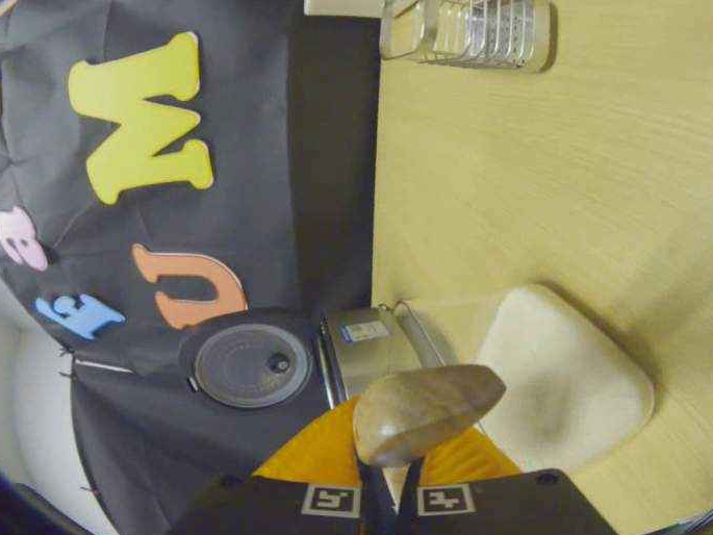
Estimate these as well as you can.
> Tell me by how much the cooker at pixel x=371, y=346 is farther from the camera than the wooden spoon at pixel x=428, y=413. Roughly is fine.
Approx. 37 centimetres
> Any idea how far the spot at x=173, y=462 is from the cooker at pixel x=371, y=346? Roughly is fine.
Approx. 89 centimetres
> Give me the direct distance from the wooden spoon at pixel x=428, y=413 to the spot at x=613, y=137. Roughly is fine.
Approx. 23 centimetres
